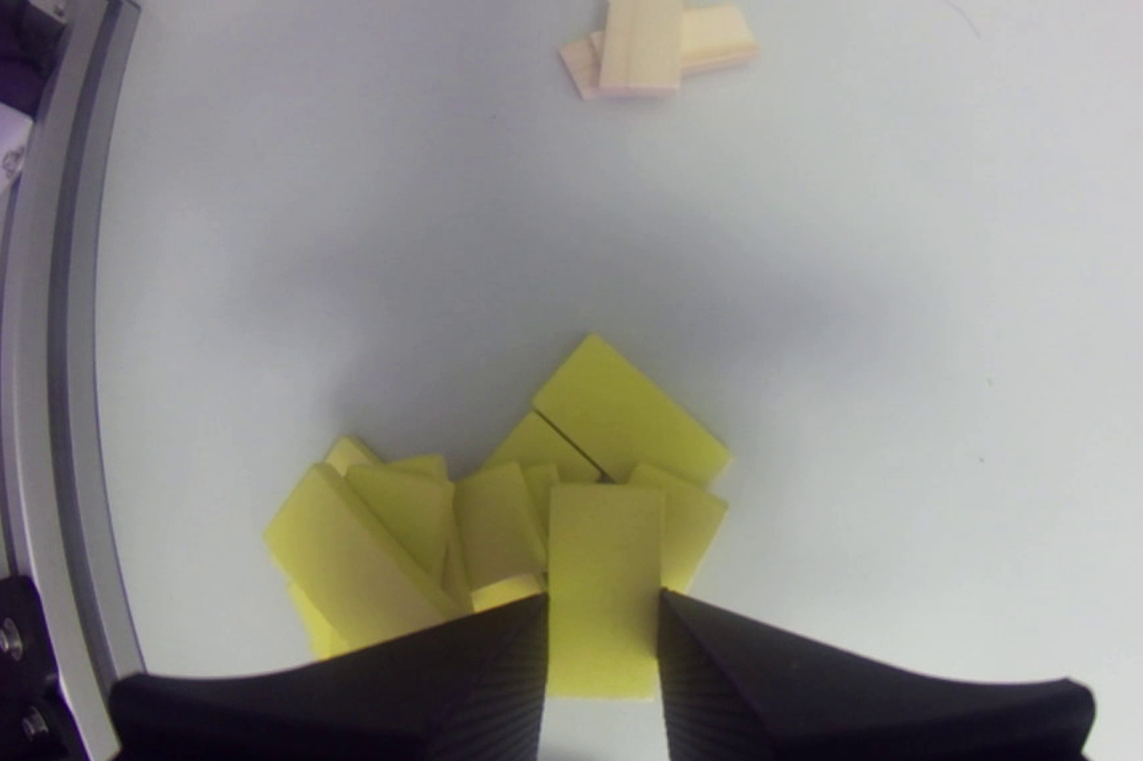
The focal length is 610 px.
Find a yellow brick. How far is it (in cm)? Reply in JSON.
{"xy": [608, 515], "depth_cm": 12.6}
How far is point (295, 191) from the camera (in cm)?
15.1
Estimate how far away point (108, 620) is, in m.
0.15
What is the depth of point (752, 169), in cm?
13.4
